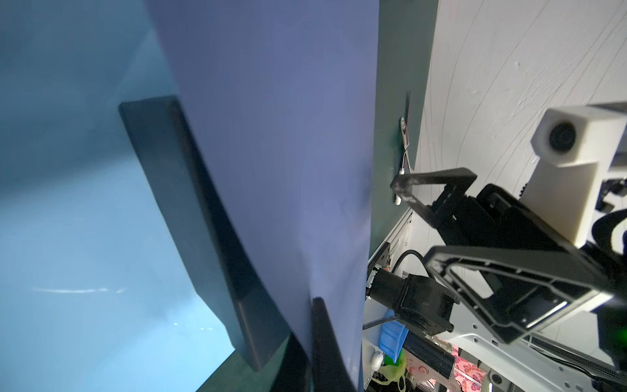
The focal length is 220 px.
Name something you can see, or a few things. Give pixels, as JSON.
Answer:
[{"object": "box", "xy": [189, 210]}]

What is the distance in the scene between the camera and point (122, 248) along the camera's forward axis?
11.9 cm

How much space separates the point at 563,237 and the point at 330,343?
196mm

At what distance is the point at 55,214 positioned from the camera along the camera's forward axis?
0.316 ft

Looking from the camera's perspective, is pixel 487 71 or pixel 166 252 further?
pixel 487 71

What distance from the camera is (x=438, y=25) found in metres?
0.493

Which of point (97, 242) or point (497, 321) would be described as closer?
point (97, 242)

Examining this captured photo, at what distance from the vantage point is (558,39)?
40.1 cm

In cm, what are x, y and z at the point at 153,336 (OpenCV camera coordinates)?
(-10.2, 9.0, 14.2)

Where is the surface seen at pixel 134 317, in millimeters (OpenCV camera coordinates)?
(-105, 72, 131)

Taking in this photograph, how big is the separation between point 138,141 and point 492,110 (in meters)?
0.646

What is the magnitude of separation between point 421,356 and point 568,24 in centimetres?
83.0

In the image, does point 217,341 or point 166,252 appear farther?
point 217,341

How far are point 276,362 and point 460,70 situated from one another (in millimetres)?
637

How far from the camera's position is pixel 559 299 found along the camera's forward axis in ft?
0.443

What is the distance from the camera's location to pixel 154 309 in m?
0.139

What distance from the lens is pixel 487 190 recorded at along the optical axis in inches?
8.71

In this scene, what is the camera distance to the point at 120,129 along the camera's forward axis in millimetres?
107
